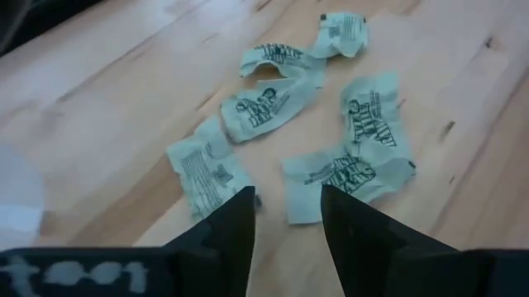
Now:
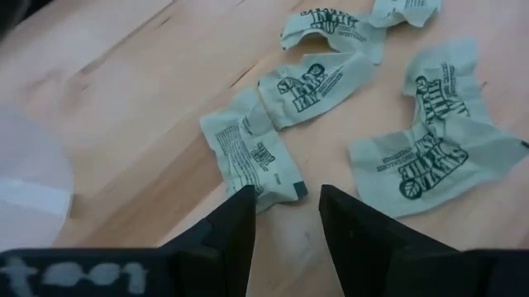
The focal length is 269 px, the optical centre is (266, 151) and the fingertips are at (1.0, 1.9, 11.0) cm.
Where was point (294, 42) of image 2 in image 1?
[250, 71]
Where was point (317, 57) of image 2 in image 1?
[270, 82]
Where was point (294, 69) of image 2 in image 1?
[250, 93]
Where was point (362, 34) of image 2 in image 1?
[306, 63]
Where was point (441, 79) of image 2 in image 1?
[369, 103]
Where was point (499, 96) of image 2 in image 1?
[414, 113]
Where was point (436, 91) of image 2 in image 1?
[365, 112]
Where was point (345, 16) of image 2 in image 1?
[291, 50]
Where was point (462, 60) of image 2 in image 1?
[386, 89]
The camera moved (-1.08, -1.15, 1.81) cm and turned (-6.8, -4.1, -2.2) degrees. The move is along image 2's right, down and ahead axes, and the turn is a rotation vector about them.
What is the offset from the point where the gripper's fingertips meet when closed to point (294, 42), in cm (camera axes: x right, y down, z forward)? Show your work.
In image 1: (250, 71)
Lens distortion: small
Without the rotation = (250, 71) rotated by (6.8, 4.1, 2.2) degrees = (273, 35)
Disparity in x = 273 − 294 = -21 px
Pixels from centre = 273 − 266 = 7 px
Depth = (focal length × move right − pixels from centre × move ahead) / disparity = (269 × (-1.08) − 7 × 1.81) / (-21) = (-290.52 − 12.67) / (-21) = -303.19 / (-21) = 14.4 cm
Right of the camera = (x − centre x) × depth / focal length = (294 − 266) × 14.4 / 269 = 1.5 cm
Down from the camera = (y − centre y) × depth / focal length = (42 − 151) × 14.4 / 269 = -5.8 cm
Offset = (right, down, depth) − fingertips = (1.5, -5.8, 14.4) − (1.0, 1.9, 11.0) = (0.5, -7.7, 3.4) cm
Between the fingers? no
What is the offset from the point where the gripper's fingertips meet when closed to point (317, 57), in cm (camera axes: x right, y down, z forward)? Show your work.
In image 1: (270, 82)
Lens distortion: small
Without the rotation = (270, 82) rotated by (6.8, 4.1, 2.2) degrees = (293, 47)
Disparity in x = 293 − 317 = -24 px
Pixels from centre = 293 − 266 = 27 px
Depth = (focal length × move right − pixels from centre × move ahead) / disparity = (269 × (-1.08) − 27 × 1.81) / (-24) = (-290.52 − 48.87) / (-24) = -339.39 / (-24) = 14.1 cm
Right of the camera = (x − centre x) × depth / focal length = (317 − 266) × 14.1 / 269 = 2.7 cm
Down from the camera = (y − centre y) × depth / focal length = (57 − 151) × 14.1 / 269 = -4.9 cm
Offset = (right, down, depth) − fingertips = (2.7, -4.9, 14.1) − (1.0, 1.9, 11.0) = (1.7, -6.8, 3.1) cm
Between the fingers? no
